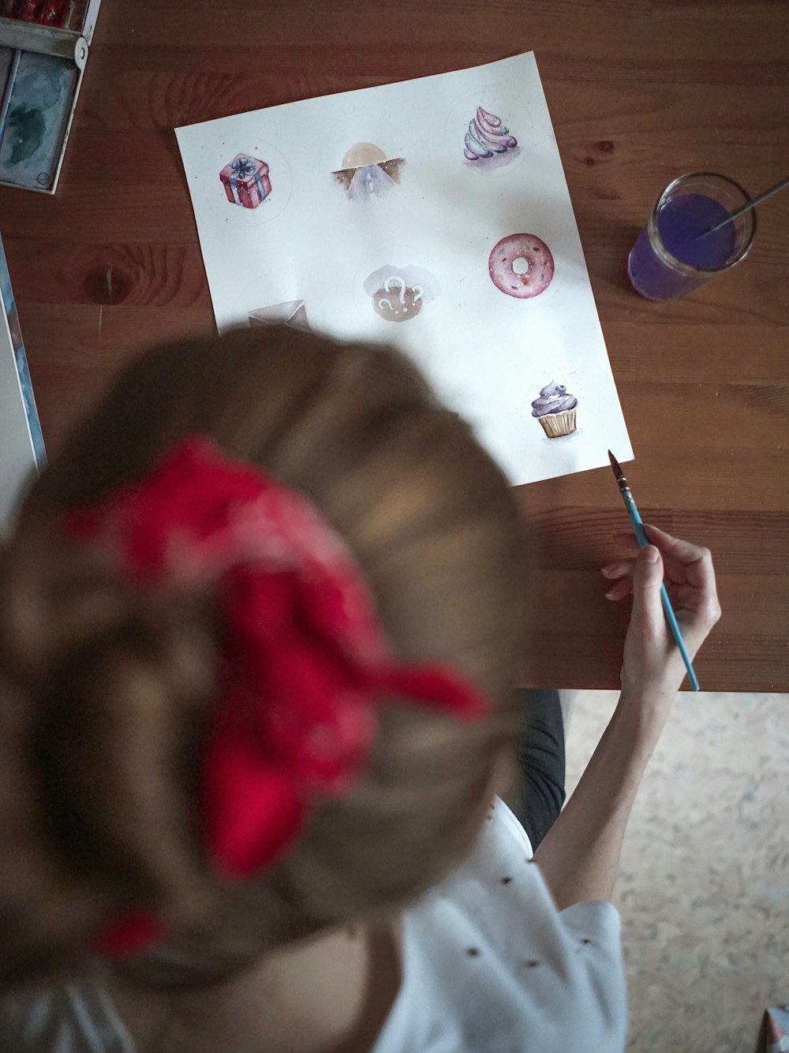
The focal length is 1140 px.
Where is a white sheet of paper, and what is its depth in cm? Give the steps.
Position in the image: (420, 248)
Edges: (236, 116), (631, 451)
Size in the image = √((631 − 236)² + (451 − 116)²) = 518 px
True size ≈ 35.3 cm
Distance = focal length × true size ÷ size in the image = 1140 × 35.3 ÷ 518 = 77.7 cm
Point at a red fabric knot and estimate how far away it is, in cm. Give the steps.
Position in the image: (269, 643)
Edges: (185, 440), (327, 794)
Size in the image = √((327 − 185)² + (794 − 440)²) = 381 px
True size ≈ 15.1 cm
Distance = focal length × true size ÷ size in the image = 1140 × 15.1 ÷ 381 = 45.2 cm
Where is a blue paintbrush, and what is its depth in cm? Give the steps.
Position in the image: (641, 543)
Edges: (610, 452), (697, 690)
Size in the image = √((697 − 610)² + (690 − 452)²) = 253 px
True size ≈ 16.5 cm
Distance = focal length × true size ÷ size in the image = 1140 × 16.5 ÷ 253 = 74.3 cm
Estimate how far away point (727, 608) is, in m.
0.76
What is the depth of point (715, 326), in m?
0.77
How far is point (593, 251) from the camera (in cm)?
77.1
